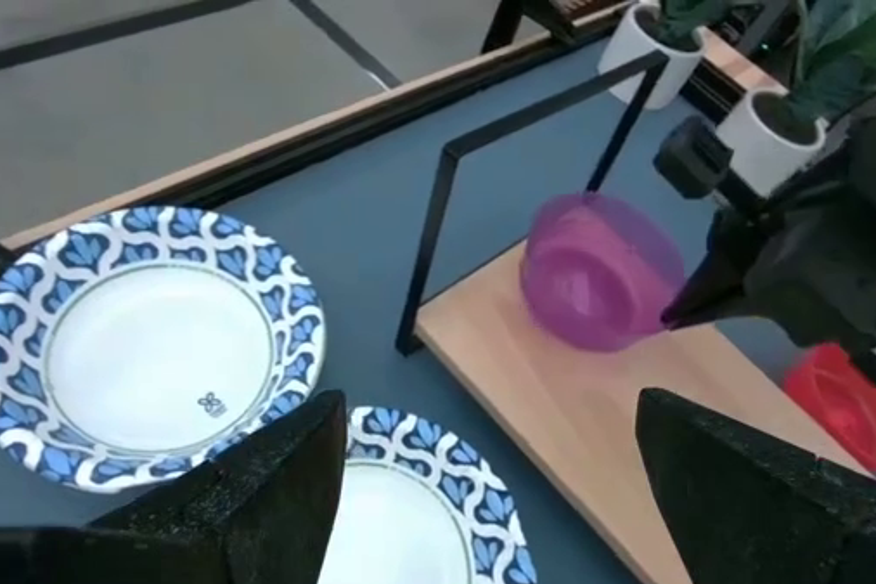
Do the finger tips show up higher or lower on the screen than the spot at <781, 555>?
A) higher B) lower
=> A
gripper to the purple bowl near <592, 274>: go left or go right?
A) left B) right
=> B
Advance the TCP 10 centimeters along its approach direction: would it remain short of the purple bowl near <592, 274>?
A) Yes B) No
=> A
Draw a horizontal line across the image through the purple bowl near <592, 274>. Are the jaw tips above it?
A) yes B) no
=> B
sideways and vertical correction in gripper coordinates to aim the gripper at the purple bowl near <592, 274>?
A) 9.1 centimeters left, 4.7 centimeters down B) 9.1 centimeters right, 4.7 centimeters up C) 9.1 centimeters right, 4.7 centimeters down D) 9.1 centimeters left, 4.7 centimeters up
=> C
